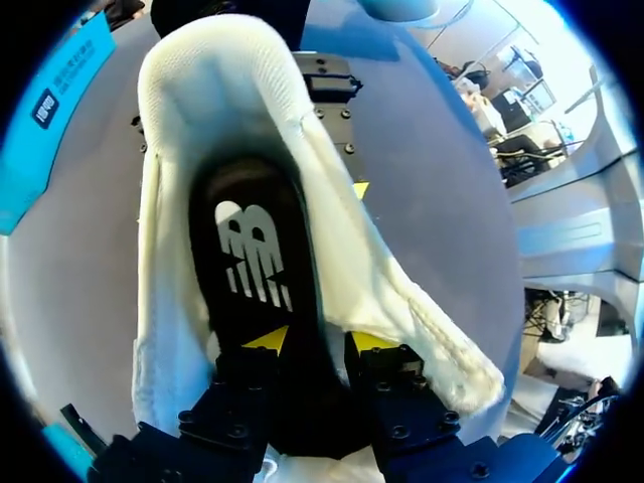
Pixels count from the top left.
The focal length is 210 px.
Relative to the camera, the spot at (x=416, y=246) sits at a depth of 16.4 cm.
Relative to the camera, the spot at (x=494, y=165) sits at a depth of 21.7 cm.
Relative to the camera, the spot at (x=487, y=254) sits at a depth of 18.6 cm.
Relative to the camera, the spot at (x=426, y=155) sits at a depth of 18.1 cm.
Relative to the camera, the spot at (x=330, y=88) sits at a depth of 8.3 cm.
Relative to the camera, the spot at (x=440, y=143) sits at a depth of 19.0 cm.
